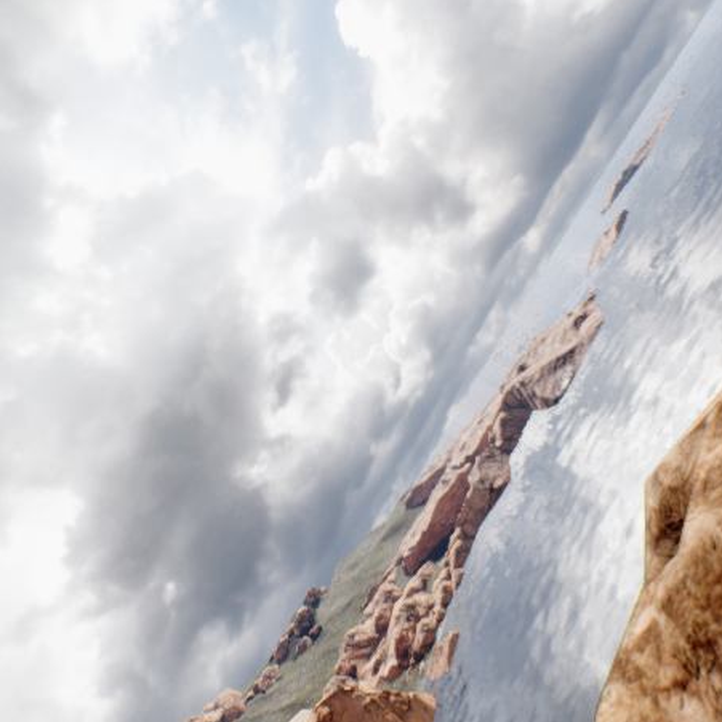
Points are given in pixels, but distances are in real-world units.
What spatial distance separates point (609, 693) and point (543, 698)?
262 feet

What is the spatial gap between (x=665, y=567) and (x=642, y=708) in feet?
3.16

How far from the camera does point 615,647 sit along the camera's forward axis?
205 ft

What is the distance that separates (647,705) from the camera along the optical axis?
3782mm

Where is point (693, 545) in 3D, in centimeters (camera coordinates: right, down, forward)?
(226, 124, 395)

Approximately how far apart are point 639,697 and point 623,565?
76152 millimetres

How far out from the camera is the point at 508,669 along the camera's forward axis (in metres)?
85.3

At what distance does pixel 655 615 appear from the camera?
419 cm

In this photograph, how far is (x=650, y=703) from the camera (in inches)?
148

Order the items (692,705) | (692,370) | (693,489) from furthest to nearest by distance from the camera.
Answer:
(692,370)
(693,489)
(692,705)

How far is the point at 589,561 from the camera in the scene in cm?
7951

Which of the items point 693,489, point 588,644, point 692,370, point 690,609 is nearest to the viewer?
point 690,609

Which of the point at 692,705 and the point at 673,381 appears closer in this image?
the point at 692,705

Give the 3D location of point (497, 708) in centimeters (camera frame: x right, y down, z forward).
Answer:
(1891, 5021, 8168)

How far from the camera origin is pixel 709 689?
3454 mm

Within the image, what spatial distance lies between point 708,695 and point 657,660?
0.49 metres

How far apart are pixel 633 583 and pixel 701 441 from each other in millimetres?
71845

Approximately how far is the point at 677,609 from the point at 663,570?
0.42m

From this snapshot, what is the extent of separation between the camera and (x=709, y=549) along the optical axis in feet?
12.5

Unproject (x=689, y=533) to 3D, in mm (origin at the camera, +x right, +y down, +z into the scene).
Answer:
(2295, 1201, 4060)

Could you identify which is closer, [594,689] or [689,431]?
[689,431]

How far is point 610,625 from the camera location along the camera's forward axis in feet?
215
